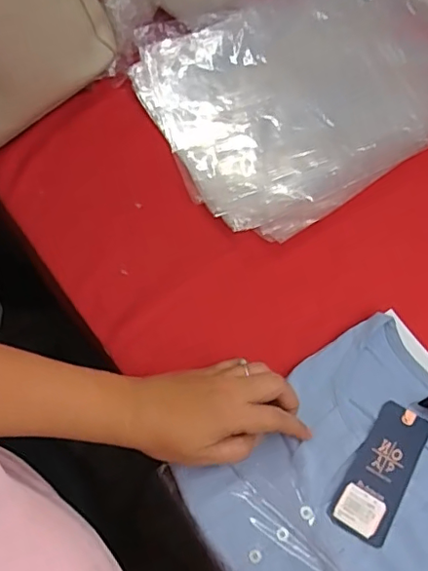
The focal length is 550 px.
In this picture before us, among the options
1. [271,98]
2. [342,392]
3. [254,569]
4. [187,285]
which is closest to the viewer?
[254,569]

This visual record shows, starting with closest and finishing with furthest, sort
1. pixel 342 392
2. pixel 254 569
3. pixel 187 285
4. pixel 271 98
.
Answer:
pixel 254 569
pixel 342 392
pixel 187 285
pixel 271 98

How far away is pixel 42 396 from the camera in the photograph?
413 millimetres

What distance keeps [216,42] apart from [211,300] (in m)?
0.32

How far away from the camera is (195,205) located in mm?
595

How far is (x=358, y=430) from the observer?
49.9 cm

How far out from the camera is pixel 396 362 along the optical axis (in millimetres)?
518

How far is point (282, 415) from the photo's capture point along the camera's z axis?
0.48 meters

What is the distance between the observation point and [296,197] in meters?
0.59

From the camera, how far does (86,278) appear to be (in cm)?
59.4

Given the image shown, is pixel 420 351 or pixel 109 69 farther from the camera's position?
pixel 109 69

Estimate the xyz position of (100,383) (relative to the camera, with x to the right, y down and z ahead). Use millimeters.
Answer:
(-93, 81, 456)

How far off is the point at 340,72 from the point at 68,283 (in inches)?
15.45

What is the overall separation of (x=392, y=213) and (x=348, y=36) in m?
0.23

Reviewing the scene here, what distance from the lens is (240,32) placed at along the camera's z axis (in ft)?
2.18

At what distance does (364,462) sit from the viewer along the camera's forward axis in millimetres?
483

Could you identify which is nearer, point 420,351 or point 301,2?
point 420,351

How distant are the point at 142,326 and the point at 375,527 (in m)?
0.28

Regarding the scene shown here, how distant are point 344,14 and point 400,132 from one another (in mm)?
180

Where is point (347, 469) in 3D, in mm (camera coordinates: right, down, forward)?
(118, 162, 482)

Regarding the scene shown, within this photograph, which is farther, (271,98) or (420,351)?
(271,98)

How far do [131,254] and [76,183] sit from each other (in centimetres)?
11.3

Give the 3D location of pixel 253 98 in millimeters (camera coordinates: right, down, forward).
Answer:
(47, -217, 644)
